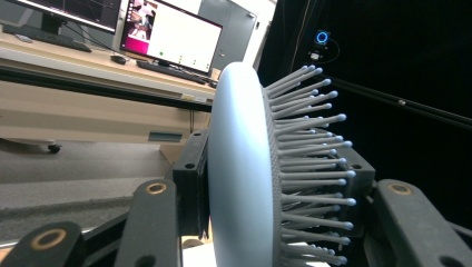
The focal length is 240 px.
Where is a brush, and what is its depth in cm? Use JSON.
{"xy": [251, 170], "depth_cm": 6.9}
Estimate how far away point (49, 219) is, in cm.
112.3
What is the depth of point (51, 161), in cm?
148.0
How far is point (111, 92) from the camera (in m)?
0.92
